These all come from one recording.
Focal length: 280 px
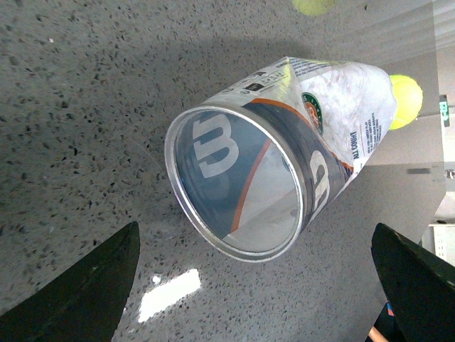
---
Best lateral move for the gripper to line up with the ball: right.
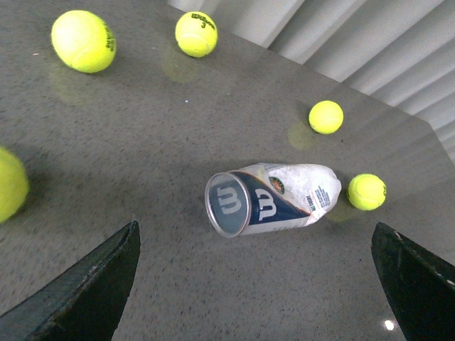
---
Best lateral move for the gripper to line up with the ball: left.
